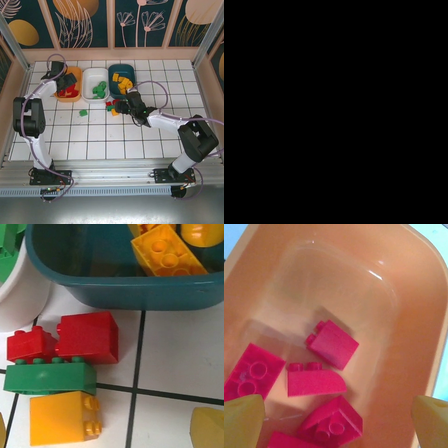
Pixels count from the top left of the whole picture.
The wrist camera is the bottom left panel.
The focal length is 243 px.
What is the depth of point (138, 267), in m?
0.211
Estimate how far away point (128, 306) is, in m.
0.183
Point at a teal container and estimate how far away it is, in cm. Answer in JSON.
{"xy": [158, 291], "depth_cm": 14.2}
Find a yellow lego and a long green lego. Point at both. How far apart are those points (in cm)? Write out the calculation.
Yellow lego: pixel (63, 416), depth ≈ 15.9 cm
Long green lego: pixel (51, 377), depth ≈ 17.1 cm
Gap across the image ≈ 2.6 cm
Depth gap = 17.1 − 15.9 = 1.2 cm
Distance = √(gap across the image² + depth gap²) = √(2.6² + 1.2²) = 2.9 cm
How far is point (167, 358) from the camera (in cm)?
18.2
